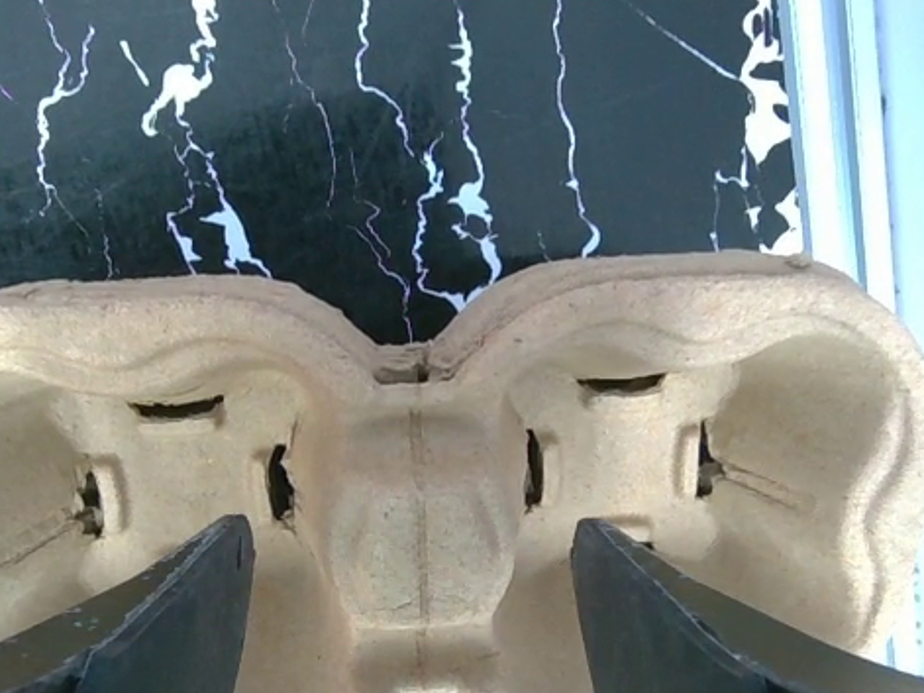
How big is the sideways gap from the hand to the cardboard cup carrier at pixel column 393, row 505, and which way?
0.3 centimeters left.
